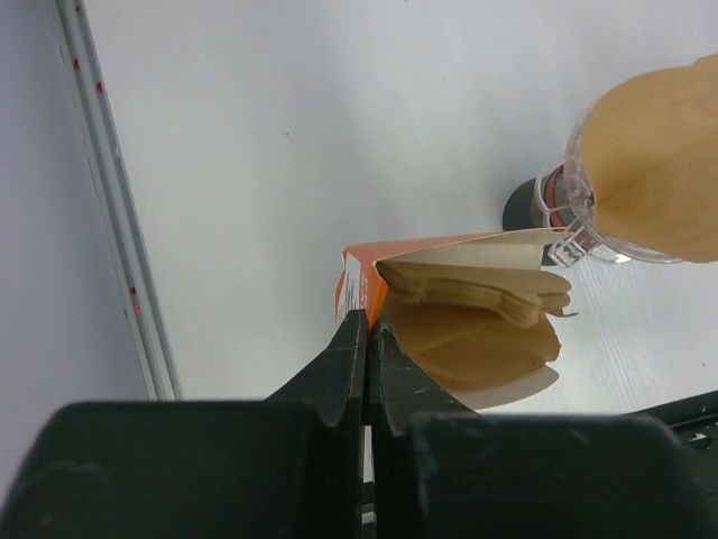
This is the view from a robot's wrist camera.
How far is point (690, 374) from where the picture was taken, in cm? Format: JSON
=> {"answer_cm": 42.8}
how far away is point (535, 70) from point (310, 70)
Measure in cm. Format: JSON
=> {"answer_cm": 24.1}
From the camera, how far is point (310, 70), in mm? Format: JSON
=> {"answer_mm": 480}
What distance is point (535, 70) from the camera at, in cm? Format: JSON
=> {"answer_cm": 45.7}
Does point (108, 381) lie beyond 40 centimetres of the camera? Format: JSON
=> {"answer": true}
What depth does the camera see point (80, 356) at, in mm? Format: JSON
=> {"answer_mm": 444}
